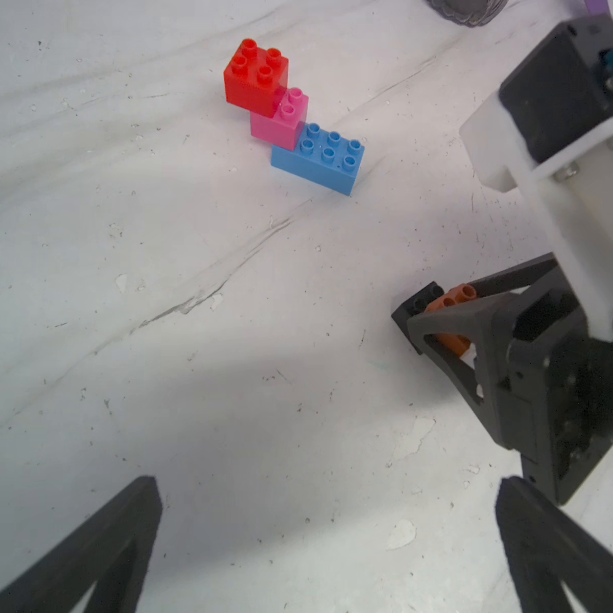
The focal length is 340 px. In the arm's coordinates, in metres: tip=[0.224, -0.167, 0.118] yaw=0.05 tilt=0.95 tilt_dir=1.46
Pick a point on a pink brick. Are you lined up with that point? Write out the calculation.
Pink brick: pixel (277, 128)
Where the gripper would land if lowered vertically: (292, 491)
Error right in the image ≈ -0.024 m
Error up in the image ≈ 0.202 m
Image right, in the arm's axes = (cos(yaw), sin(yaw)) = (cos(0.05), sin(0.05)) = (0.999, 0.050)
Image up, in the arm's axes = (-sin(yaw), cos(yaw)) = (-0.050, 0.999)
Move = error right × image right + error up × image up = -0.024 × (0.999, 0.050) + 0.202 × (-0.050, 0.999) = (-0.034, 0.201) m
Target = tip + move = (0.224, -0.167) + (-0.034, 0.201) = (0.190, 0.034) m
Distance to move = √((-0.034)² + 0.201²) = 0.204 m
Lined up (within 0.02 m)? 0.204 ≥ 0.02, so no
